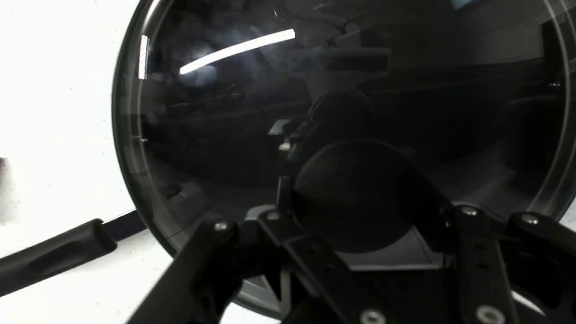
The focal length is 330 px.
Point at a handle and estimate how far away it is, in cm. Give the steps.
Location: (84, 243)
Edge pixels: (46, 240), (59, 273)
Span in the image = √((59 − 46)² + (273 − 240)²) = 35 px
Real span ≈ 2.4 cm
Depth = focal length × real span / span in the image = 330 × 2.4 / 35 = 22.6 cm
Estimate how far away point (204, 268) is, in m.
0.095
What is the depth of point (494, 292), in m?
0.075
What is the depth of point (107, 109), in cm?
26.0
